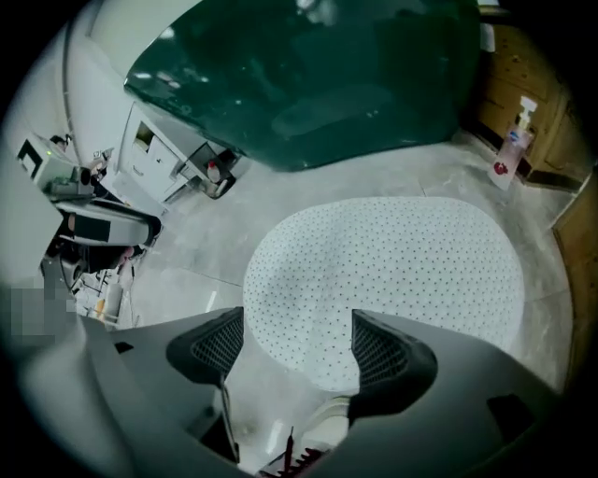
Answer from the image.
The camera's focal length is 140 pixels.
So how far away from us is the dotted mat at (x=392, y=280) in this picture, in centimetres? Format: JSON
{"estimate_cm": 21.0}
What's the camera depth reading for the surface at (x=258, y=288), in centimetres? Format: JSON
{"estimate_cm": 31.4}
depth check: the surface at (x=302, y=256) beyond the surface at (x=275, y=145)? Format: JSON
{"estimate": false}
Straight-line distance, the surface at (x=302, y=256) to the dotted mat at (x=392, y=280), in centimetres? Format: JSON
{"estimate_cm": 18.5}
